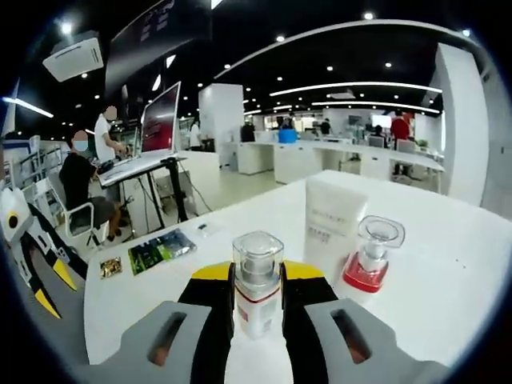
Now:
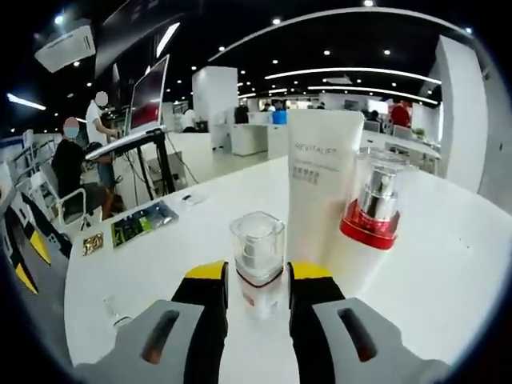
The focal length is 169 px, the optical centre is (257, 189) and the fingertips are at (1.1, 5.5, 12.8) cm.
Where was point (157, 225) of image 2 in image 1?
[176, 254]
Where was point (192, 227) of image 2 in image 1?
[209, 257]
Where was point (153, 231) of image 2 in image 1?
[172, 260]
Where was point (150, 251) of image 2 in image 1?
[171, 280]
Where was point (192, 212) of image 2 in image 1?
[209, 242]
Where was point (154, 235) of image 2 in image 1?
[174, 264]
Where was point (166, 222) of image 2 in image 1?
[185, 252]
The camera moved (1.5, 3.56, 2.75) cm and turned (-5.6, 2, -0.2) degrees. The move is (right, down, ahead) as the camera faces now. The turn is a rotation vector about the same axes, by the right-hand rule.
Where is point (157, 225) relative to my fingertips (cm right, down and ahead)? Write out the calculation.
Match in image 1: (176, 254)
Lens distortion: too large to triangulate
Estimated depth: about 29.0 cm
Right of the camera: about -20.1 cm
Down from the camera: about 7.2 cm
Offset = (right, down, depth) - fingertips = (-20.1, 7.2, 29.0) - (1.1, 5.5, 12.8) = (-21.2, 1.7, 16.2) cm
Would the fingertips close on that exact spot? no
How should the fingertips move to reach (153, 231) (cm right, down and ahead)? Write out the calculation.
Match in image 1: (172, 260)
Lens distortion: too large to triangulate
Estimated depth: about 27.5 cm
Right of the camera: about -20.2 cm
Down from the camera: about 8.2 cm
Offset = (right, down, depth) - fingertips = (-20.2, 8.2, 27.5) - (1.1, 5.5, 12.8) = (-21.3, 2.7, 14.7) cm
Would the fingertips close on that exact spot? no
